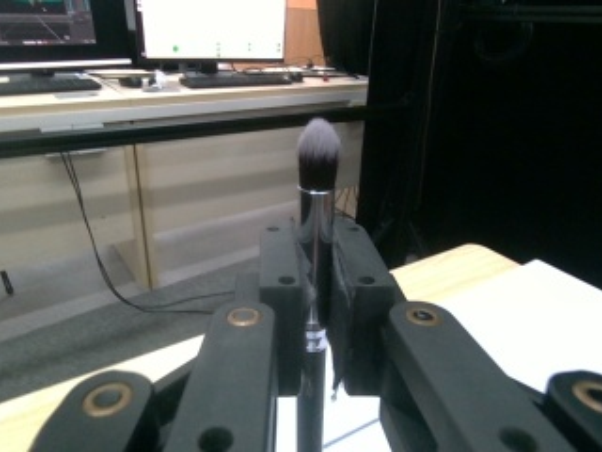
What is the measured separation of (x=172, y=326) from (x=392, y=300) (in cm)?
146.2

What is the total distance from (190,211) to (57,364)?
681 millimetres

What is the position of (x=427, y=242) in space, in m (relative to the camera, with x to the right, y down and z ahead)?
(0.486, 0.061, 1.614)

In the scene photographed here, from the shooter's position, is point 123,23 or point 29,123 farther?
point 123,23

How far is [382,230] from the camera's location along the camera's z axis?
1.623 meters

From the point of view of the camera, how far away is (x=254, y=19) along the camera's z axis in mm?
1653

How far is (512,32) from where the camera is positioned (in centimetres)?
120.7

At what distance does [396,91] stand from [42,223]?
122.0 centimetres

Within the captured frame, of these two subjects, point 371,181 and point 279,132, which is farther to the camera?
point 279,132

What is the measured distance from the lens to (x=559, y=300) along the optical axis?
55.0cm

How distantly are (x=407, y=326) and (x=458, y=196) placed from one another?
4.824 feet

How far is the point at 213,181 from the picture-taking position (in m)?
1.564

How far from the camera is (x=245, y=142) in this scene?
5.198 feet

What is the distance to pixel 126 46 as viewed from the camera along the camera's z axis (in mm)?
1486

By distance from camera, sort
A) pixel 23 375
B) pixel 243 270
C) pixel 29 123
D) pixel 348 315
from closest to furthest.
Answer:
1. pixel 348 315
2. pixel 29 123
3. pixel 23 375
4. pixel 243 270

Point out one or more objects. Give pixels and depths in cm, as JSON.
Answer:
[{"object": "brush", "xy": [318, 215], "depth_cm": 9.1}]

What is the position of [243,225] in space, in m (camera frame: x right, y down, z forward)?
(-0.298, -0.005, 2.086)

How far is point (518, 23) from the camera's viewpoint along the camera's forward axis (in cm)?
119.3
